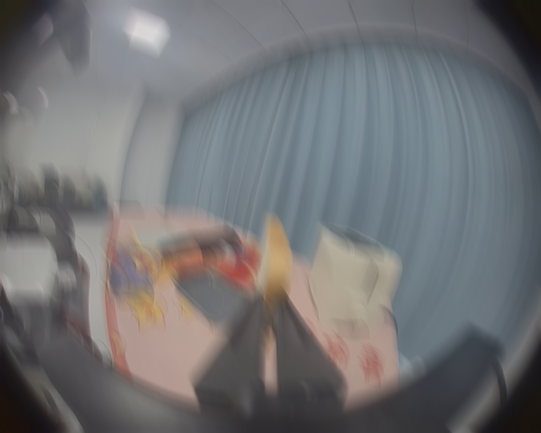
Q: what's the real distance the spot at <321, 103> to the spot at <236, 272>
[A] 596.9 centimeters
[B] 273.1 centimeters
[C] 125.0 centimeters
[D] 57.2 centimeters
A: C
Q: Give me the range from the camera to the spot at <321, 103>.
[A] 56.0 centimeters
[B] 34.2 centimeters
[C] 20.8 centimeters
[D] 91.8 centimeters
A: D
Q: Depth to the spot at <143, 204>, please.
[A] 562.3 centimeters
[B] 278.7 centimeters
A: B
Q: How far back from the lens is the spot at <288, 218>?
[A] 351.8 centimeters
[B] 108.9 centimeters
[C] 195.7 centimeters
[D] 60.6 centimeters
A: B
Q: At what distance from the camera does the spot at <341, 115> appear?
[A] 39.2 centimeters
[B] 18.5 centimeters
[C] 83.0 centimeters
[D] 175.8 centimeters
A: C
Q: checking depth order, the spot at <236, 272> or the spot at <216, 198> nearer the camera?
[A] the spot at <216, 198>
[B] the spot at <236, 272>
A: B
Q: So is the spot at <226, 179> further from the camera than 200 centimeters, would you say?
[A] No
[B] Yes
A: A
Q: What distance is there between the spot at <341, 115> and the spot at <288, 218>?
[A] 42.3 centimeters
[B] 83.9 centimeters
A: B
